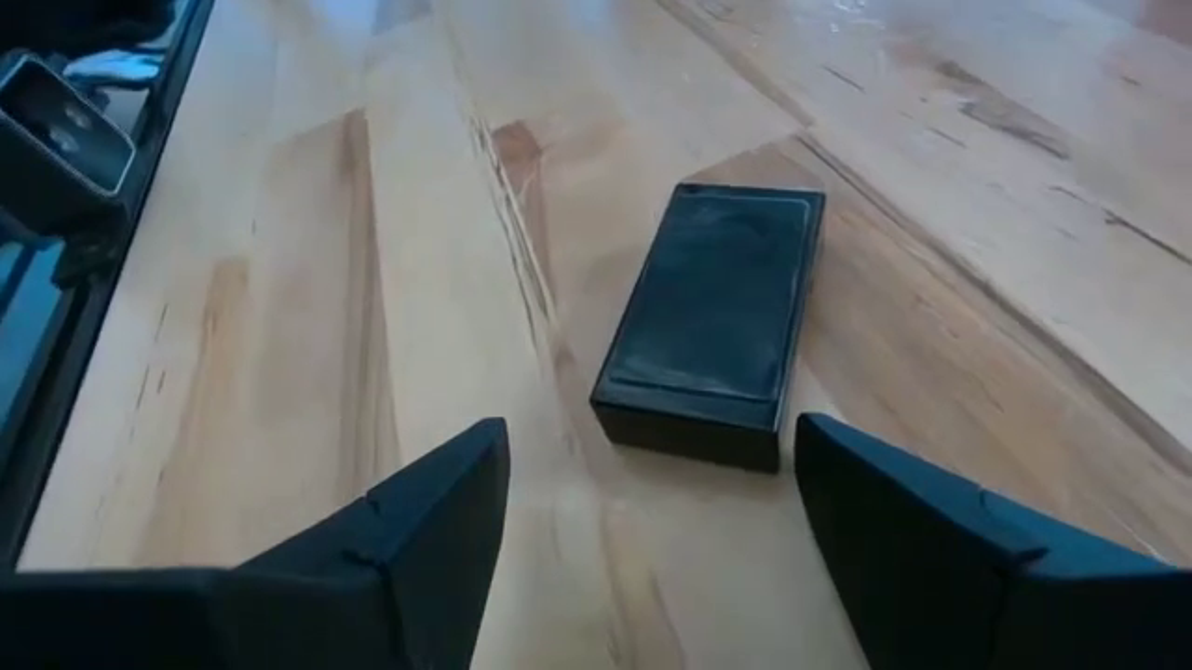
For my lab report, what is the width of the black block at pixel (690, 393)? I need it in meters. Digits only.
0.032

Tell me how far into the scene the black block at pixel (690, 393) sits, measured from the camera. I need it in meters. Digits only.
0.103

